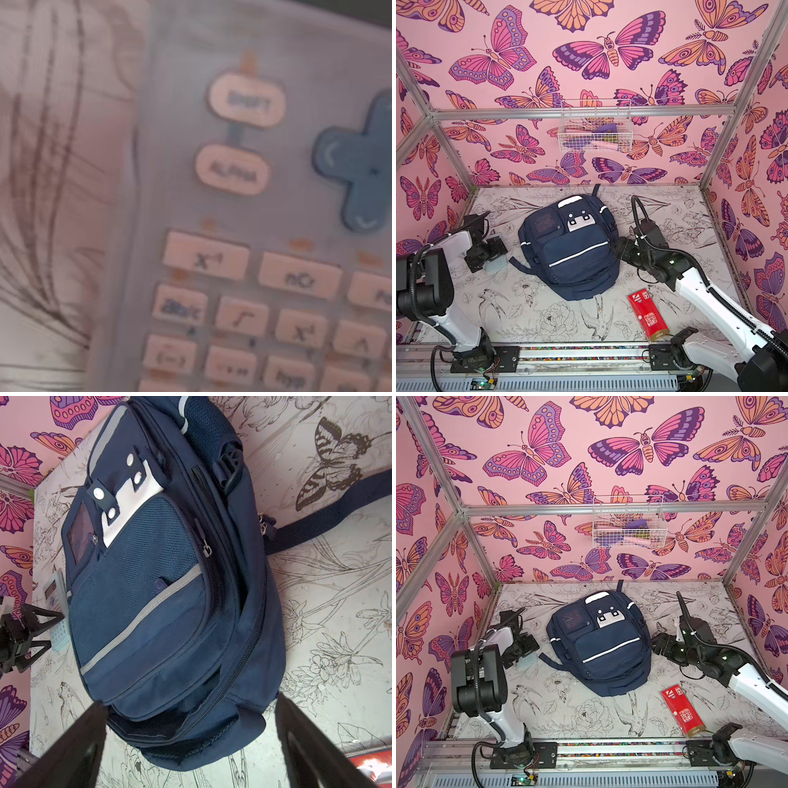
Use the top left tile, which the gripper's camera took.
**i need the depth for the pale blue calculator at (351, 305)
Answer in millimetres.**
77 mm or so.

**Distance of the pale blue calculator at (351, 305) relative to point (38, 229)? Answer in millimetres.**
~60 mm

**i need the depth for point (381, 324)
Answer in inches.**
Close to 3.1 in.

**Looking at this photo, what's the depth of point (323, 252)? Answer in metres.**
About 0.076 m.

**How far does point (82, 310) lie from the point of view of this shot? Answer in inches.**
3.8 in from the camera.

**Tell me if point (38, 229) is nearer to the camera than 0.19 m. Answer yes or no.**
yes

